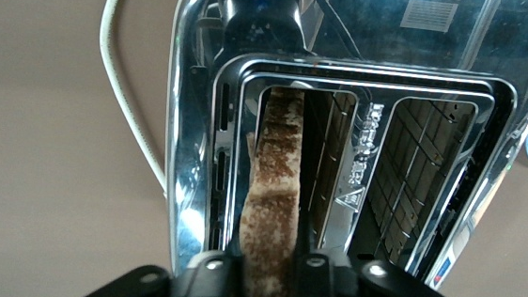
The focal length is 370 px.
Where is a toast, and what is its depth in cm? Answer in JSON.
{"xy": [275, 191], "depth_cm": 13.6}
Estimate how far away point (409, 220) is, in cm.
18.9
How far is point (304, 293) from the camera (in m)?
0.10
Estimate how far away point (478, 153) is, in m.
0.16
